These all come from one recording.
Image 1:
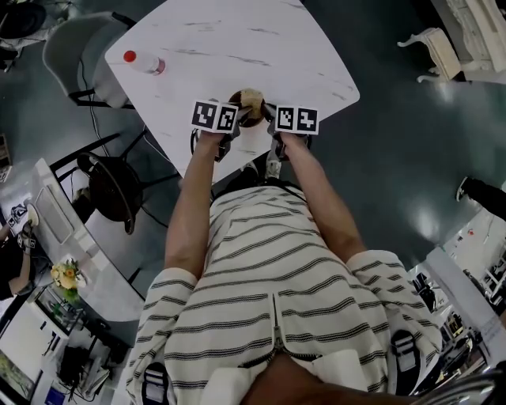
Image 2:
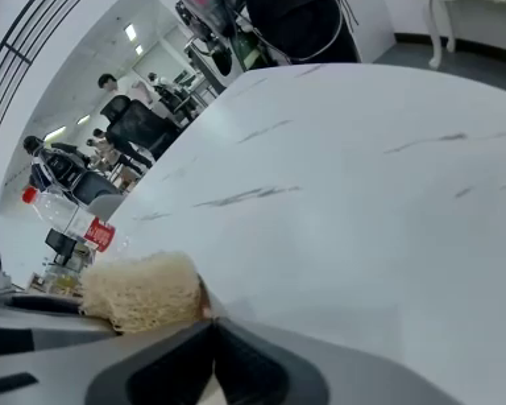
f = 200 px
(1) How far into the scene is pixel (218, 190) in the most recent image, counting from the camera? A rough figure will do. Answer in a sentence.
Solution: I'd estimate 0.28 metres.
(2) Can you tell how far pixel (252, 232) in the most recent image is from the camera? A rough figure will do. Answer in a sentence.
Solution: I'd say 0.20 metres.
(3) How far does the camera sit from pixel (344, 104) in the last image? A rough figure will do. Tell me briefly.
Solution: Estimated at 0.23 metres.
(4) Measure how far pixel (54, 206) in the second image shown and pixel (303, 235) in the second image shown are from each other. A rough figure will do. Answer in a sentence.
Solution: I get 0.41 metres.
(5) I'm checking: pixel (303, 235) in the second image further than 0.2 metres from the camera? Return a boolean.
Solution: False
